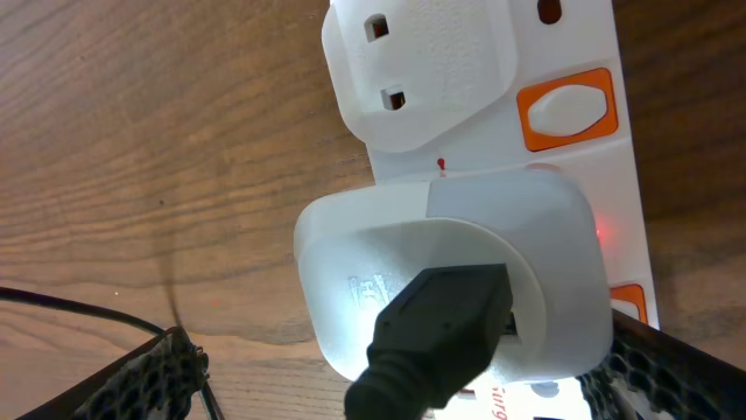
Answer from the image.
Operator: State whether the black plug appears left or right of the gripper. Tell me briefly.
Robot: Right!
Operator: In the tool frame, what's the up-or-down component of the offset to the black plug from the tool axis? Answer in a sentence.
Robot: You need 3.6 centimetres up.
